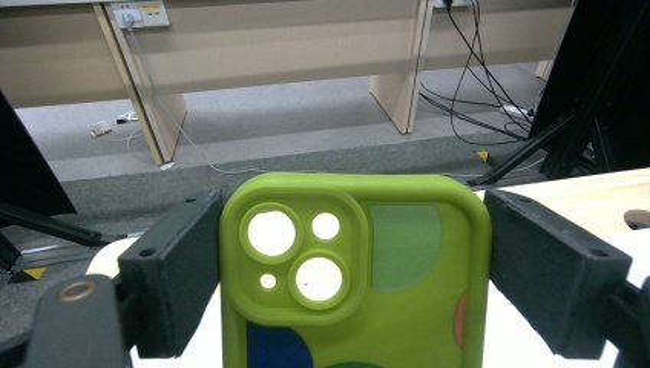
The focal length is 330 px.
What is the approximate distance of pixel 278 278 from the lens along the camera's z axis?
0.081 metres

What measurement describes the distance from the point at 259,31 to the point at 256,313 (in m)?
1.394

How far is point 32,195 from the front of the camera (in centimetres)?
108.7

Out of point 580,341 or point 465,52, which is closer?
point 580,341

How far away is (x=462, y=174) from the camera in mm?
1431

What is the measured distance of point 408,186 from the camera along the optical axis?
0.081m

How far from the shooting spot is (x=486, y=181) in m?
1.296

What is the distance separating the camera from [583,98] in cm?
115.2

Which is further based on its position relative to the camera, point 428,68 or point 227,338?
point 428,68

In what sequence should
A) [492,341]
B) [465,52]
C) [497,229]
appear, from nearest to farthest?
[497,229], [492,341], [465,52]

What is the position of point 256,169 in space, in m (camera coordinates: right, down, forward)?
(-0.307, -0.067, 1.504)

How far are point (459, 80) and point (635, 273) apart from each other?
209.1 centimetres

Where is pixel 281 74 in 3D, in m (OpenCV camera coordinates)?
(-0.187, -0.474, 1.433)

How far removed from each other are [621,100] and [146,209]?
5.765 feet

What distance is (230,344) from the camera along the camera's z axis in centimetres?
8.4

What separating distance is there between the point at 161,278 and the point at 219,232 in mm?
22

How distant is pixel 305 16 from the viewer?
1.290 metres

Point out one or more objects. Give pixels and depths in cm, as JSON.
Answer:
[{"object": "green phone case", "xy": [353, 282], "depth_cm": 8.1}]
